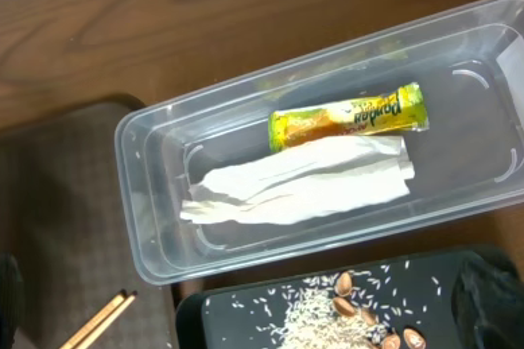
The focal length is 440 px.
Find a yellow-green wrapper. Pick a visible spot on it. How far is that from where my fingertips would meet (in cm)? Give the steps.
Where the fingertips would meet: at (230, 294), depth ~ 9.5 cm
Yellow-green wrapper: at (392, 111), depth ~ 36.4 cm
Forward = object depth - fingertip depth = 36.4 - 9.5 = 26.9 cm
Right of the fingertips ~ 13.4 cm
Down from the fingertips ~ -5.4 cm
Straight-line distance = sqrt(forward**2 + right**2 + down**2) = sqrt(26.9**2 + 13.4**2 + (-5.4)**2) = 30.5 cm
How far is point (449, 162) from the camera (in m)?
0.363
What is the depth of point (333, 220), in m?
0.374
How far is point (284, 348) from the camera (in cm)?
37.6
